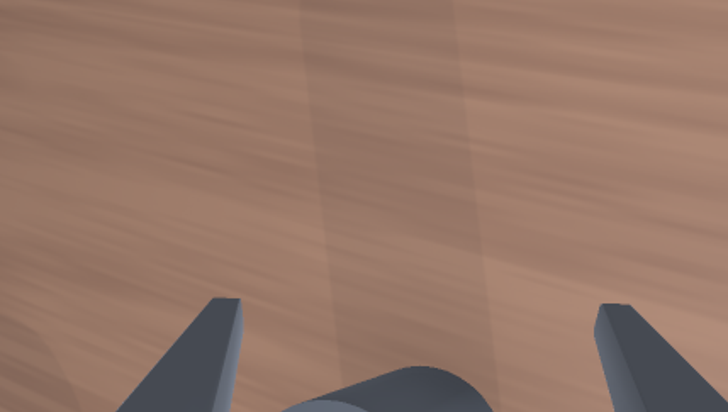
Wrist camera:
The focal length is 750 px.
Tell me the distance from the viewpoint to the spot at [713, 246]. ~16.8 cm
camera to the spot at [44, 100] distance pls ~25.5 cm
Between the spot at [84, 31] and the spot at [538, 290], what's closest to the camera? the spot at [538, 290]
How far does the spot at [241, 66] lie from the point of view of this shot? ~22.3 cm
What's the distance to the spot at [343, 109] from the camera position? ~20.8 cm
Distance of the spot at [44, 100] relative to the spot at [306, 114]? ~10.1 cm
